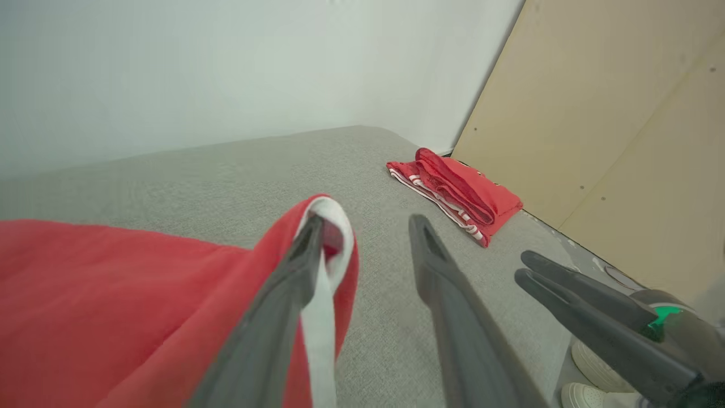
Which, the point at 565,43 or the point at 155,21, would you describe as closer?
the point at 155,21

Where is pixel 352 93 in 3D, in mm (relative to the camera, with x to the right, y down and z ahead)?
(-25, -314, 704)

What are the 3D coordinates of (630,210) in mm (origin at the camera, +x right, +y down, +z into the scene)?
(1054, -18, 1034)

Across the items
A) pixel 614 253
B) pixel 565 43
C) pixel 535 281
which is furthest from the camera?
pixel 614 253

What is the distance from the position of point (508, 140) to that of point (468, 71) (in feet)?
1.183

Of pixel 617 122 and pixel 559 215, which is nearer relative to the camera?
pixel 617 122

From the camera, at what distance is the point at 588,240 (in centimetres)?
115.8

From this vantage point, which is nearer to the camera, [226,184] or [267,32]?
[226,184]

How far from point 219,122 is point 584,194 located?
1.338m

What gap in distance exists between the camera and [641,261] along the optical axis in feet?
3.459

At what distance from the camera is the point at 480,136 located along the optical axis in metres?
1.273

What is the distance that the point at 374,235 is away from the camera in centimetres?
29.9

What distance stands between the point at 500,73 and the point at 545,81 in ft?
0.572

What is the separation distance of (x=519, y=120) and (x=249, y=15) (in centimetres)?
111.0

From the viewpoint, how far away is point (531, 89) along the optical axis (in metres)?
1.073

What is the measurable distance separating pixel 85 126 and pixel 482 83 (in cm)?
133.4

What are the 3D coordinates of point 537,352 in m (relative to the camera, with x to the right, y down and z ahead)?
(0.177, 0.138, 0.269)

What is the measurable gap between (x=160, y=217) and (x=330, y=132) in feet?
1.046

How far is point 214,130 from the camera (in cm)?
51.2

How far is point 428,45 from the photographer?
31.43 inches

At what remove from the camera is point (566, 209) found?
3.862ft

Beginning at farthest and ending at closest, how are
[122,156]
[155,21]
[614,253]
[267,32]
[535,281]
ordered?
[614,253] > [267,32] > [122,156] > [155,21] > [535,281]

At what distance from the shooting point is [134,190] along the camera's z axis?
247 millimetres
